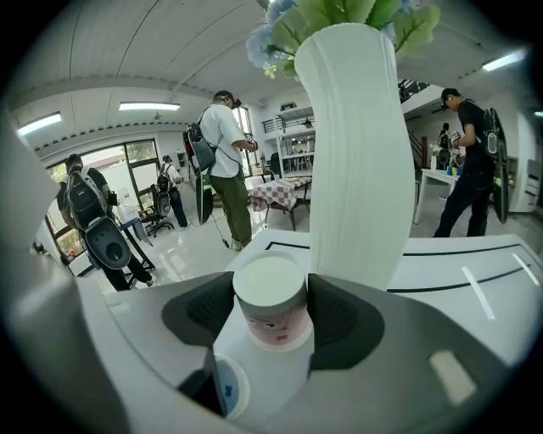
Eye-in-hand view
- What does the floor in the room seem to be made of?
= Shiny pale tiles
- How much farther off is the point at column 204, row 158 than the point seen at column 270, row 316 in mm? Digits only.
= 867
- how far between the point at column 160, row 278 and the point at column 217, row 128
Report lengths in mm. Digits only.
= 1817
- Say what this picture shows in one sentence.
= A gripper's dark-padded jaws are around a small container with a pale lid, in front of a white vase of flowers, while several people with backpacks stand around a bright room.
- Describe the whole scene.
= A wide-angle view shows a bright indoor room with a pale ceiling, strip lights and large windows on the left. Several people wearing backpacks stand around the room, some near tables, and there is a table with a checked cloth in the middle. In the foreground, a gripper is at a small lidded container on a white surface, beside a white vase of green leaves and blue flowers.
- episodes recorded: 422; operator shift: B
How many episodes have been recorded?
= 422 episodes
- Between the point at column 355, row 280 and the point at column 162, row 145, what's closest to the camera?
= point at column 355, row 280
